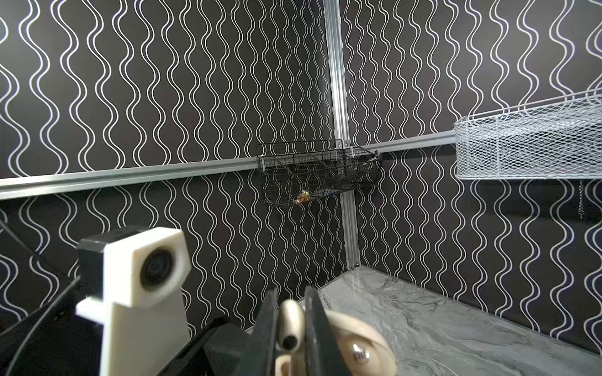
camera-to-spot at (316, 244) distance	73 cm
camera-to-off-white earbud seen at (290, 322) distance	7 cm
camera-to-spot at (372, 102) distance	70 cm
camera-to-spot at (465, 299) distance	55 cm
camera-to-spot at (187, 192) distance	50 cm
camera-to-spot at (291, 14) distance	67 cm
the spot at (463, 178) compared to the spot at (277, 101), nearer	The spot at (463, 178)
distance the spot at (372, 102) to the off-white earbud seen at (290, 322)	75 cm
